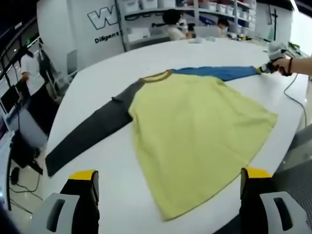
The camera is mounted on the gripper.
Out of pixel (75, 153) and pixel (203, 20), the one further from the camera is pixel (203, 20).
Taking depth into account, pixel (186, 47) and the garment at (195, 126) are 787 millimeters apart.
Of the garment at (195, 126) and pixel (127, 205), the more remote from the camera is the garment at (195, 126).
